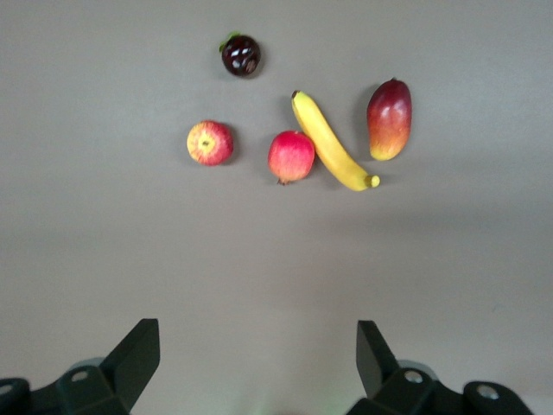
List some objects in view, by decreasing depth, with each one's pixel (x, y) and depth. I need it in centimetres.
1. yellow banana: [328, 148], 53.3 cm
2. red apple: [210, 143], 51.9 cm
3. red apple: [290, 154], 50.7 cm
4. red apple: [389, 112], 49.8 cm

